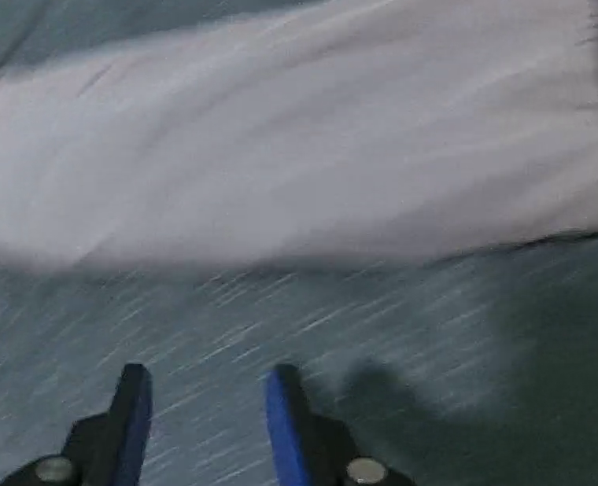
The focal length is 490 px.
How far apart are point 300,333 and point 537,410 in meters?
0.078

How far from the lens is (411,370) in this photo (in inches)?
5.49

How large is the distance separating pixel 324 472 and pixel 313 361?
0.220 ft

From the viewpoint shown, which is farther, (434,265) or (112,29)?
(112,29)

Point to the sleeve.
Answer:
(250, 158)

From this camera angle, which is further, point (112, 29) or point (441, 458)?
point (112, 29)

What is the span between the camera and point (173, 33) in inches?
10.55

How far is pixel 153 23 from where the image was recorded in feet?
0.920

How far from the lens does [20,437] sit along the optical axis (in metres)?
0.177

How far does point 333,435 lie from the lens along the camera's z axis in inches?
3.66

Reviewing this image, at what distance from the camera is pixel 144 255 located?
173 mm

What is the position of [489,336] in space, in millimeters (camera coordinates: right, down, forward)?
(58, 27, 136)

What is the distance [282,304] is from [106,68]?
7.10 inches

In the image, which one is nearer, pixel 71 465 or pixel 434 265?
pixel 71 465

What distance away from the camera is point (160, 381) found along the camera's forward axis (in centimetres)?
15.2

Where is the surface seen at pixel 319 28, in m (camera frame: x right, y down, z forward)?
(0.011, -0.086, 0.182)

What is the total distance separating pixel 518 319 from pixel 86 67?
259mm

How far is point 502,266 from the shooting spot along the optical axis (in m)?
0.145
